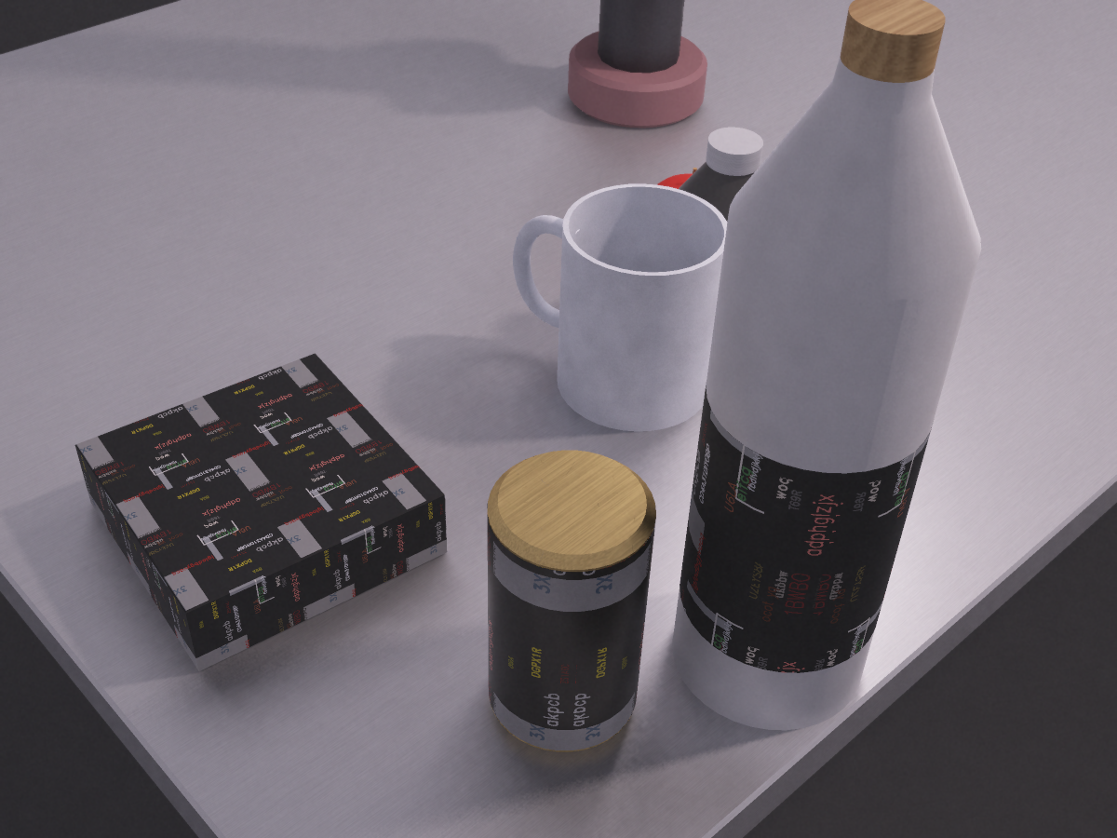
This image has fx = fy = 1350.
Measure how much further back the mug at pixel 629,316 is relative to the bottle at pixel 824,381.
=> Around 22.5 centimeters
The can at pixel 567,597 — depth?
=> Around 51.1 centimeters
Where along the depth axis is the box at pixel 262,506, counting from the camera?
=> Around 63.0 centimeters
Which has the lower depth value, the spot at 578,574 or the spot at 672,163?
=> The spot at 578,574
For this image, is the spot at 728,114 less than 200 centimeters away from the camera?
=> Yes
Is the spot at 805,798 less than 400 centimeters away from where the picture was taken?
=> Yes
